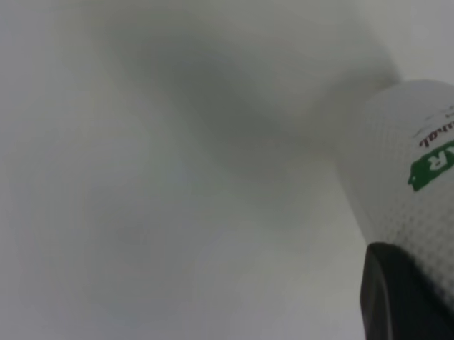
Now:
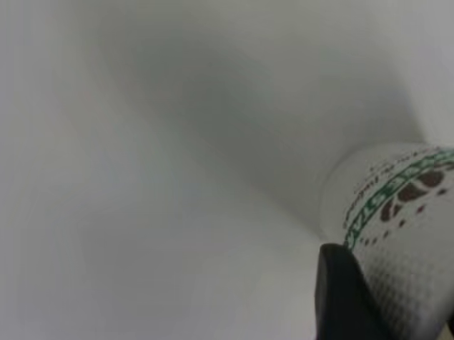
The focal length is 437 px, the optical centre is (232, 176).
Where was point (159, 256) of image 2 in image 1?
[167, 221]
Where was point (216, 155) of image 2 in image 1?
[219, 128]
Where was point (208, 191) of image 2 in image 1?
[212, 162]
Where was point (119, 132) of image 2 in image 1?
[131, 107]
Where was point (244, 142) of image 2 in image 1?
[244, 116]
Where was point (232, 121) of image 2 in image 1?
[234, 97]
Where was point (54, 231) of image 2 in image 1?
[73, 197]
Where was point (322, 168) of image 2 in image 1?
[316, 140]
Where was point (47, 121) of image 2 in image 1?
[67, 97]
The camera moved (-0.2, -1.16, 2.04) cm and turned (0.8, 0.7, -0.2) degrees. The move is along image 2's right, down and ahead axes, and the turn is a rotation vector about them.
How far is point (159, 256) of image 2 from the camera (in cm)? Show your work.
Same point in image 1: (167, 221)
Lens distortion: small
With the camera's turn undone = (167, 221) rotated by (-0.8, -0.7, 0.2) degrees = (161, 227)
Parallax in y = 227 − 256 = -29 px
Pixels from centre = 227 − 176 = 51 px
Depth = (focal length × move down − pixels from centre × move ahead) / parallax = (437 × (-1.16) − 51 × 2.04) / (-29) = (-506.92 − 104.04) / (-29) = -610.96 / (-29) = 21.1 cm
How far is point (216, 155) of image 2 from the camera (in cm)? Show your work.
Same point in image 1: (219, 128)
Lens distortion: small
With the camera's turn undone = (219, 128) rotated by (-0.8, -0.7, 0.2) degrees = (214, 134)
Parallax in y = 134 − 155 = -21 px
Pixels from centre = 134 − 176 = -42 px
Depth = (focal length × move down − pixels from centre × move ahead) / parallax = (437 × (-1.16) − (-42) × 2.04) / (-21) = (-506.92 − (-85.68)) / (-21) = -421.24 / (-21) = 20.1 cm
